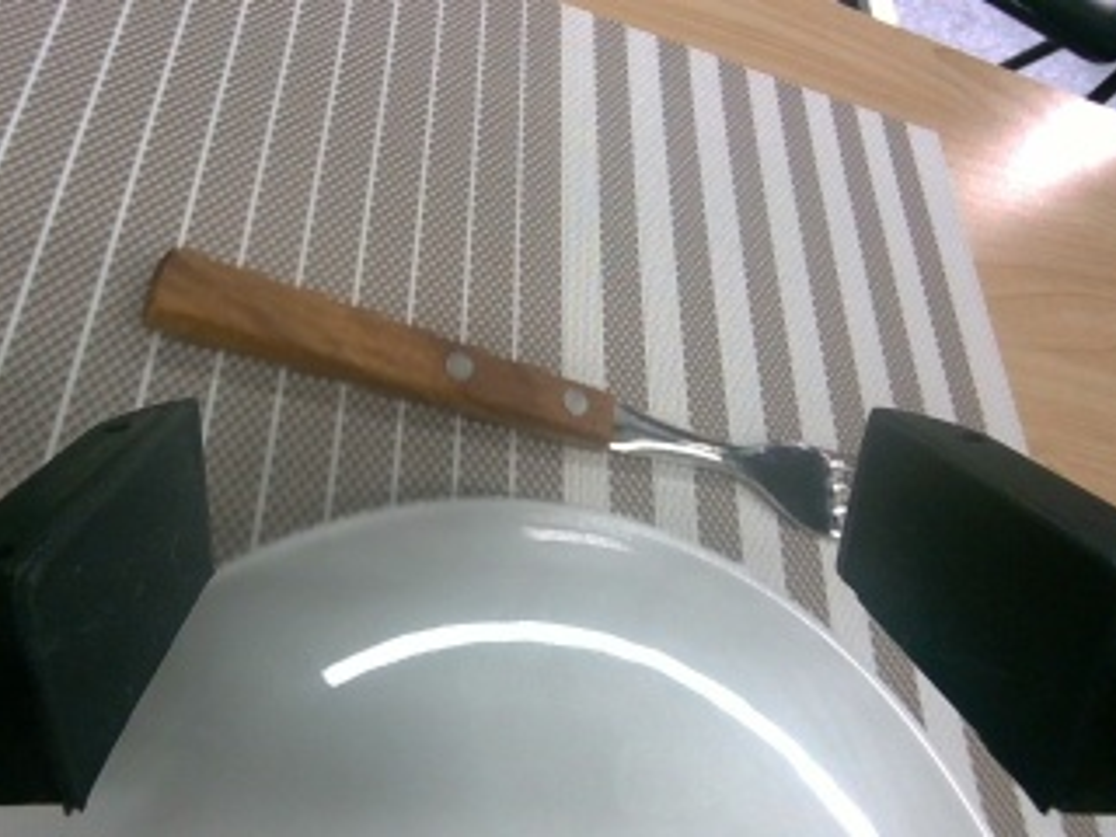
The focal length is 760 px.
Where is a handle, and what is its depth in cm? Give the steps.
Pixel: (224, 305)
Edges: (156, 284), (609, 435)
Apparent size = √((609 − 156)² + (435 − 284)²) = 478 px
Real size ≈ 9.7 cm
Depth = focal length × real size ÷ apparent size = 760 × 9.7 ÷ 478 = 15.4 cm
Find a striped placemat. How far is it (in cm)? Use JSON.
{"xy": [622, 210], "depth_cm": 20.6}
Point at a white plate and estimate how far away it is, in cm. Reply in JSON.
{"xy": [489, 667], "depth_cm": 13.8}
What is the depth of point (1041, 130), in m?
0.30
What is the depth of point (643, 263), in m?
0.20
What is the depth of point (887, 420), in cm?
9.0
